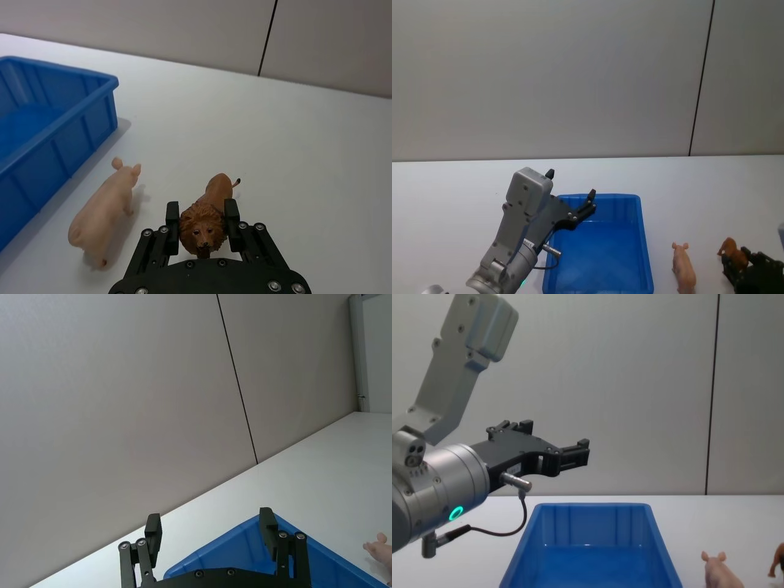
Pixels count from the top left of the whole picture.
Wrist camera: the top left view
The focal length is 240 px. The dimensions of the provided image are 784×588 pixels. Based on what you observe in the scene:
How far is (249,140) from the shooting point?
34.3cm

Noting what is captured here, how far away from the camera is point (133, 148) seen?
12.51 inches

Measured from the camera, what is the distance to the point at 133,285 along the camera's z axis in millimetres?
99

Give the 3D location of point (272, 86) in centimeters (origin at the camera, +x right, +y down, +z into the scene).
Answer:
(14.9, -11.8, 46.4)

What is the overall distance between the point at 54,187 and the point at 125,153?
9.1 cm

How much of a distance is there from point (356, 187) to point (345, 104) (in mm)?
199

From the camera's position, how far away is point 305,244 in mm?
229

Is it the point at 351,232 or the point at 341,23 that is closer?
the point at 351,232

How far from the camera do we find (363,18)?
393mm

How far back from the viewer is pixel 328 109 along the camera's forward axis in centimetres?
41.5

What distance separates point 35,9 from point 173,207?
0.618m

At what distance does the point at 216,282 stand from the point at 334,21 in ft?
1.542

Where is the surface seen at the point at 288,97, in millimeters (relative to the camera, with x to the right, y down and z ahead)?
(170, -90, 436)

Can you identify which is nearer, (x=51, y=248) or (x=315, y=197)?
(x=51, y=248)

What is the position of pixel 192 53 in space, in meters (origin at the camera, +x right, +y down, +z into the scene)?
(-0.005, -0.201, 0.515)

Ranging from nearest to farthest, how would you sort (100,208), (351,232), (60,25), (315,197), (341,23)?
(100,208)
(351,232)
(315,197)
(341,23)
(60,25)

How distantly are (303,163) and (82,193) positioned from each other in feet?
0.891

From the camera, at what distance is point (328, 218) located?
25.4 cm

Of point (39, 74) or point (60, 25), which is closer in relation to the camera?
point (39, 74)

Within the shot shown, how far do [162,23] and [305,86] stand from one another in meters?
0.313

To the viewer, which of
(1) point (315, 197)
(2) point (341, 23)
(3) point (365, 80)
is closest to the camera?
(1) point (315, 197)

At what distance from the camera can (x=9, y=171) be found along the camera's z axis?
185mm

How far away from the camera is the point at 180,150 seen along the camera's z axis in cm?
32.1
